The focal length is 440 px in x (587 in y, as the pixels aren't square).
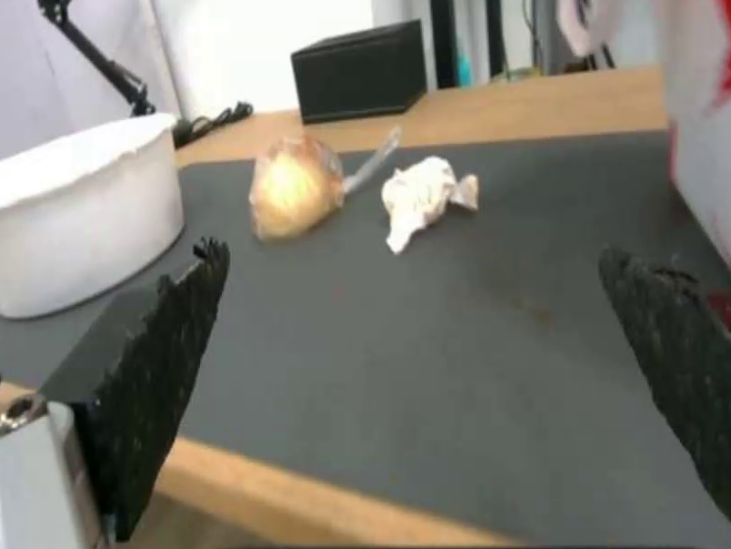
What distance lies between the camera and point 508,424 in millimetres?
223

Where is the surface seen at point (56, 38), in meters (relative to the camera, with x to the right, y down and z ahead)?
(-0.789, -0.453, 1.130)

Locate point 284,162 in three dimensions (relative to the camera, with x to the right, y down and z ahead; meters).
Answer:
(-0.078, -0.081, 0.426)

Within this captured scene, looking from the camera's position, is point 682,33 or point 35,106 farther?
point 35,106

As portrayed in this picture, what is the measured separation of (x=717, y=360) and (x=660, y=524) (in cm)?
12.3

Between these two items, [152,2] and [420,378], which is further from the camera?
[152,2]

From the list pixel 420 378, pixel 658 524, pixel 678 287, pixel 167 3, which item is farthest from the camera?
pixel 167 3

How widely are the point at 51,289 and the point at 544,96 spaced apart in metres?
0.609

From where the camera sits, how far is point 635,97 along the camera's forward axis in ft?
1.754

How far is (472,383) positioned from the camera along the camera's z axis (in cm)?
24.8

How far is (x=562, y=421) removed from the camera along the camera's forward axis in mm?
217

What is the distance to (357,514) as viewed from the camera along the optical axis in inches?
8.23

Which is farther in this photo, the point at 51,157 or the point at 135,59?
the point at 135,59

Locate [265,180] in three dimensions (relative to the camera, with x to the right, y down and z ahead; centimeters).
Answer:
(-9.6, -6.8, 42.5)

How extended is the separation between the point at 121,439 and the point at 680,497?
203 millimetres

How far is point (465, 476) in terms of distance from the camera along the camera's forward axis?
208 millimetres

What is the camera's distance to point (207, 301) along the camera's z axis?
112 mm

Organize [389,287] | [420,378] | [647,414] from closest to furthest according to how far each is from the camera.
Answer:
1. [647,414]
2. [420,378]
3. [389,287]

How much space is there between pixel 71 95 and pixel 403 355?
50.04 inches

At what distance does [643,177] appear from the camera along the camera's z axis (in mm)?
377

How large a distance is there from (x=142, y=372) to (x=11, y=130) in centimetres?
134.5

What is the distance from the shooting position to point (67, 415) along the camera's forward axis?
7.1 cm

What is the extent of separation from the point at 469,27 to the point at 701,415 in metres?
1.436
